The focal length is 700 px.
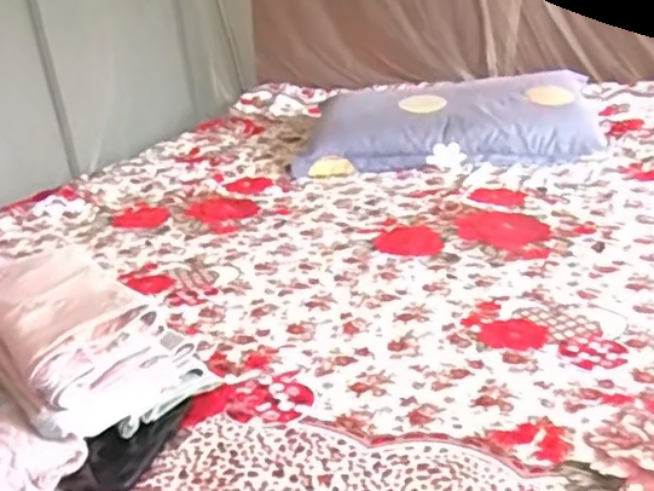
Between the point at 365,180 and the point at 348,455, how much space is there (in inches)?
34.79

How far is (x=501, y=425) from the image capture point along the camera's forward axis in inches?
27.91

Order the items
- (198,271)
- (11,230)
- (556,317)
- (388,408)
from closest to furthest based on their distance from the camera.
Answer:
(388,408)
(556,317)
(198,271)
(11,230)

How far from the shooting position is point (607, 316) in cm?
88.9

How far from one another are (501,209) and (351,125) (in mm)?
477

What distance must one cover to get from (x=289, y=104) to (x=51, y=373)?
5.035ft

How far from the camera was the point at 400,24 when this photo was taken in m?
2.002

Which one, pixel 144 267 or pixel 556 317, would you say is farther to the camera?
pixel 144 267

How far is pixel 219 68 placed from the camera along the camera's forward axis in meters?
2.239

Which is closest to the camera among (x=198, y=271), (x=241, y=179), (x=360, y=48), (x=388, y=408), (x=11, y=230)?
(x=388, y=408)

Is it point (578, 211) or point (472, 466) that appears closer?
point (472, 466)

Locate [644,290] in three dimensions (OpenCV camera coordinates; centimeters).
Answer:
(43.2, 6.2, 94.6)

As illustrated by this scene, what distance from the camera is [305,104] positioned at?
2.077m

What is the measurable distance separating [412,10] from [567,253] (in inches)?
44.47

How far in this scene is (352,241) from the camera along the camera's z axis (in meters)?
1.196

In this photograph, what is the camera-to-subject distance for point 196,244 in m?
1.239

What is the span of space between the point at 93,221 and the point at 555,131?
0.978 m

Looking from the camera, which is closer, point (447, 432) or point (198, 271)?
point (447, 432)

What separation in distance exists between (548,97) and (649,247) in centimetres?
59.3

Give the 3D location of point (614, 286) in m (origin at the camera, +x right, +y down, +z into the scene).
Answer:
(0.399, 0.056, 0.966)

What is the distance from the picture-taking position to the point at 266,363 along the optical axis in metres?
0.861

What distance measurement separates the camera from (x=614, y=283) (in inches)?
38.32

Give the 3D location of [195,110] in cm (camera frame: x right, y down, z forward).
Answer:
(-42.8, -43.8, 226.2)
